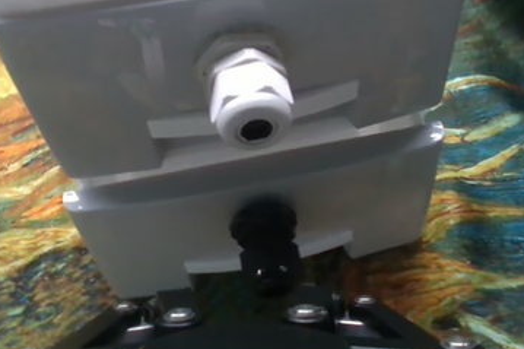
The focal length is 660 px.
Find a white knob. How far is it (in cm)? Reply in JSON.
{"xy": [251, 91], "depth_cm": 21.3}
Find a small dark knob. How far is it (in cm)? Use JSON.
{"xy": [264, 222], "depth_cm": 28.8}
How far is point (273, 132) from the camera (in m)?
0.220
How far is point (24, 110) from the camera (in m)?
0.448
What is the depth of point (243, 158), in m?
0.287
